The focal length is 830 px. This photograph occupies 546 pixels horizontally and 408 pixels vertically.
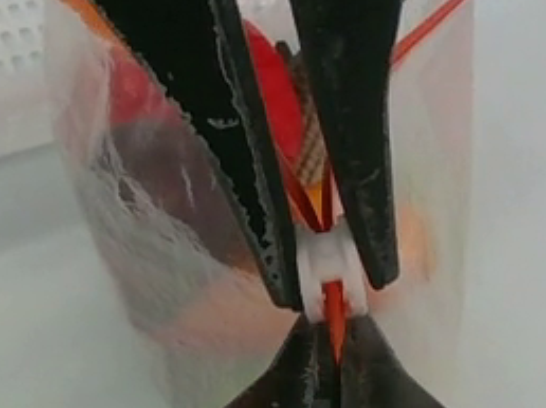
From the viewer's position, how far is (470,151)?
0.47 m

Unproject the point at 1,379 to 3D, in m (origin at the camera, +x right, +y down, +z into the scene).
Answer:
(-0.114, 0.074, 0.356)

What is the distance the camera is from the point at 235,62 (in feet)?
0.34

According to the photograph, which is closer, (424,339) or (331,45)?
(331,45)

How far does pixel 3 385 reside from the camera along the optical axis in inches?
14.00

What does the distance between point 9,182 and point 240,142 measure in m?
0.31

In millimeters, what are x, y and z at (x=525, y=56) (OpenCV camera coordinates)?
(162, -96, 524)

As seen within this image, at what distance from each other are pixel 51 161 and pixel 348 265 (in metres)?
0.30

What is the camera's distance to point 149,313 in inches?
15.09

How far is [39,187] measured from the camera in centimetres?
39.8

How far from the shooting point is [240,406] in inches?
3.90

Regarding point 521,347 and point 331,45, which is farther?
point 521,347

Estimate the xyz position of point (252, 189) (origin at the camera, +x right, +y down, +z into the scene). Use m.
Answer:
(-0.003, -0.002, 0.119)

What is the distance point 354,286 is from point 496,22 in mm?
438

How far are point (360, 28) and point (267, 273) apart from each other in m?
0.05

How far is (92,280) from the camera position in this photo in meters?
0.39

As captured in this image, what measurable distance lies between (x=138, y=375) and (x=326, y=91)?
282 millimetres

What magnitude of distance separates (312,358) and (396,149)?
1.172ft

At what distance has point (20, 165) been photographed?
0.40 metres

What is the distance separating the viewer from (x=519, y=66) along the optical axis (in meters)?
0.52
